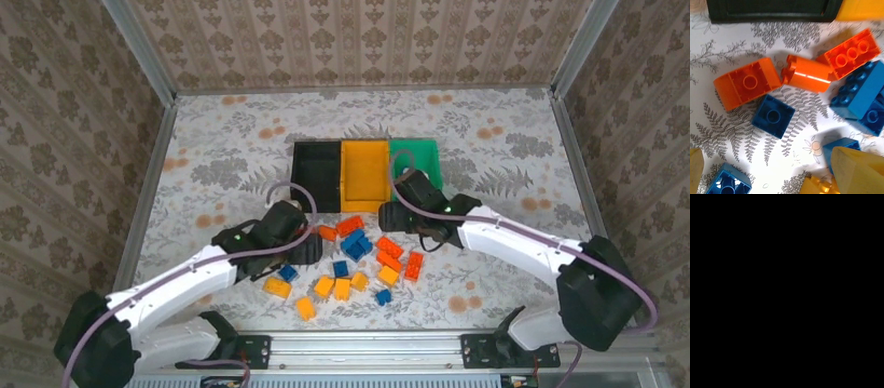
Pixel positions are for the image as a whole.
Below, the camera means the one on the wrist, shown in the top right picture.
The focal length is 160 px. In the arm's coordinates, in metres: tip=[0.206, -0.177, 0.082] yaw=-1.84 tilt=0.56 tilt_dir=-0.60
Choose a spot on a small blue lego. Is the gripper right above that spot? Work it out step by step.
Small blue lego: pixel (773, 116)
Spot straight below the gripper: (753, 135)
Error right in the image: about 0.017 m
Error up in the image: about 0.019 m
Image right, in the arm's axes = (cos(yaw), sin(yaw)) = (cos(-1.84), sin(-1.84)) = (-0.266, -0.964)
Image up, in the arm's axes = (-sin(yaw), cos(yaw)) = (0.964, -0.266)
Move = error right * image right + error up * image up = 0.017 * (-0.266, -0.964) + 0.019 * (0.964, -0.266) = (0.014, -0.021) m
Target = tip + move = (0.206, -0.177) + (0.014, -0.021) = (0.220, -0.198) m
Length of the move = sqrt(0.014^2 + (-0.021)^2) = 0.025 m
Lined up (within 0.02 m)? 0.025 >= 0.02, so no
